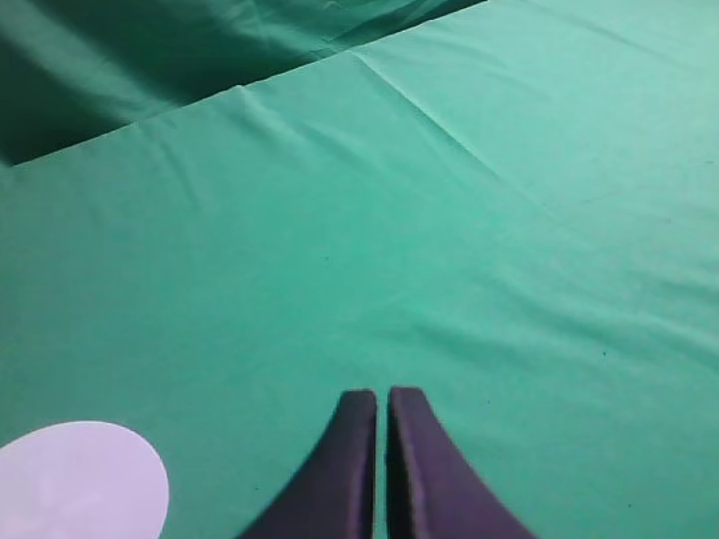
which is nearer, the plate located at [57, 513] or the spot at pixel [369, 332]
plate located at [57, 513]
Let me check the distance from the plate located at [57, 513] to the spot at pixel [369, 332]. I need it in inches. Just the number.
8.0
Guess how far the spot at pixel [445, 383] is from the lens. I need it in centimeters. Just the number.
39.0
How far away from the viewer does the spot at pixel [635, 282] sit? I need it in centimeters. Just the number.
42.6
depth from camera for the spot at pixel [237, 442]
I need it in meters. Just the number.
0.383
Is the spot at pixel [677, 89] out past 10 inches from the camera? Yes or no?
yes
